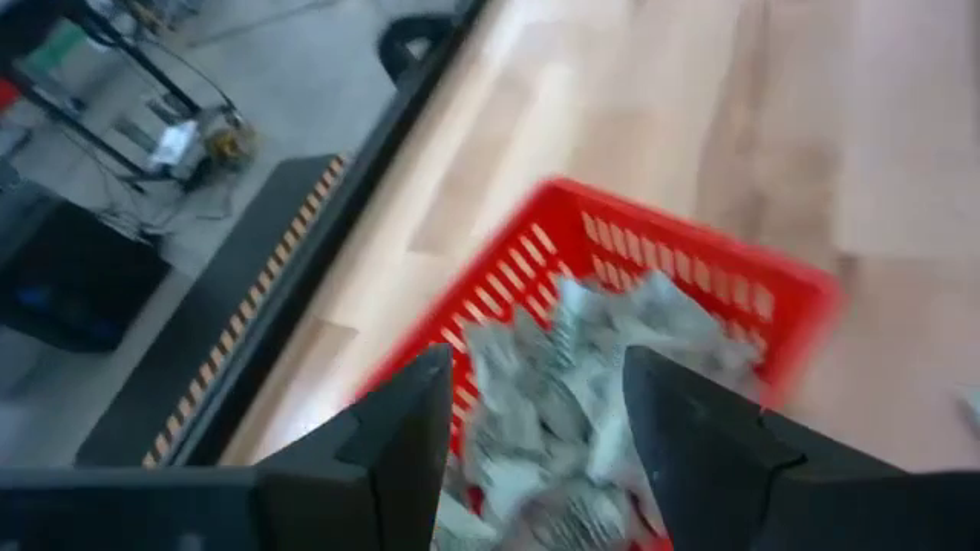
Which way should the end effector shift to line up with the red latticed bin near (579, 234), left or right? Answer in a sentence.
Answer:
For alignment with the red latticed bin near (579, 234), the direction of travel is right.
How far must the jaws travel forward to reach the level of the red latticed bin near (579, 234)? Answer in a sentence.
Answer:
The forward offset of the red latticed bin near (579, 234) from the gripper's fingertips along the tool axis is 10.5 cm.
